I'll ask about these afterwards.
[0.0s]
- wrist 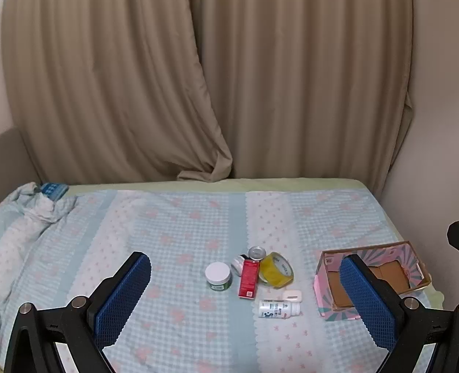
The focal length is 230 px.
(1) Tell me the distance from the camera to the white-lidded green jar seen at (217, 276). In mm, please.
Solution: 570 millimetres
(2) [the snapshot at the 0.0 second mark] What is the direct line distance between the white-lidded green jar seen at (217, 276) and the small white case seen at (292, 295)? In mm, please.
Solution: 211 millimetres
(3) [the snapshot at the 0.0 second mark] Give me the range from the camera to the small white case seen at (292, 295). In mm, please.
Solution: 541 millimetres
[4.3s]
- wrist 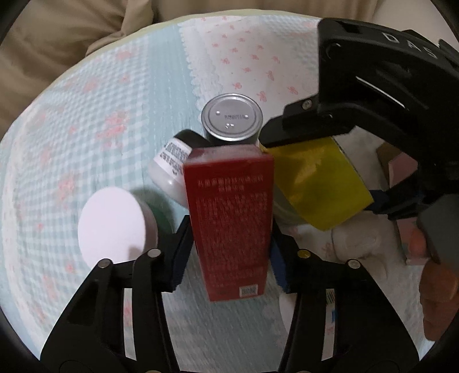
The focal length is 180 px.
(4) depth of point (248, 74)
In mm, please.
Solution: 209 millimetres
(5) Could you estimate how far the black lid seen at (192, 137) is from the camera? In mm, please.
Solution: 127 millimetres
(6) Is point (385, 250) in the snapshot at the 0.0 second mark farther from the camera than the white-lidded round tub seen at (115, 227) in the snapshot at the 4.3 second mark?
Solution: yes
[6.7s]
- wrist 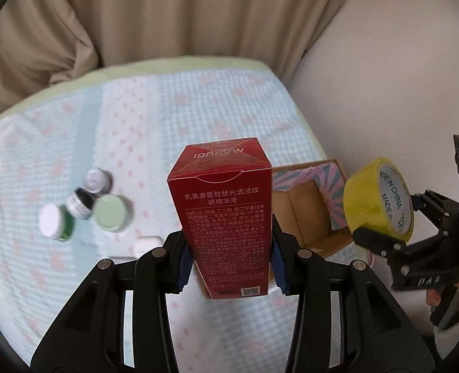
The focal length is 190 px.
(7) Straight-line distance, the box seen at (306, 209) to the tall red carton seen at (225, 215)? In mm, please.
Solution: 361 millimetres
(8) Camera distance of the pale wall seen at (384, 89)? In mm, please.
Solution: 356 millimetres
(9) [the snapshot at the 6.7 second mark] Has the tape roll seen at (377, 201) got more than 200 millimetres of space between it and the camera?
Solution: no
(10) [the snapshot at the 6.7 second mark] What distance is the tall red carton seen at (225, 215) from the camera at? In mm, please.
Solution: 77 millimetres
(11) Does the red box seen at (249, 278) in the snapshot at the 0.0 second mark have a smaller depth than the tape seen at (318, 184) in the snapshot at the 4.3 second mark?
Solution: no
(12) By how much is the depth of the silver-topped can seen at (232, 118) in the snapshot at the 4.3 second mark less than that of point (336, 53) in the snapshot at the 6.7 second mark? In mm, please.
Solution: 325 millimetres
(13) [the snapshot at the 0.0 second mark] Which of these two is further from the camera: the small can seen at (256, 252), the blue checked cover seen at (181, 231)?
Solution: the blue checked cover
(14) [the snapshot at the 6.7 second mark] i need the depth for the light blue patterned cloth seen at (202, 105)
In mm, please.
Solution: 451 millimetres
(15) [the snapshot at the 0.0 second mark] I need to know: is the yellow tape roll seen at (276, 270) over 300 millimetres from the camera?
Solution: yes
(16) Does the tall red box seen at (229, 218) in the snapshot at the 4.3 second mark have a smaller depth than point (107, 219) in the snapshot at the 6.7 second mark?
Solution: yes
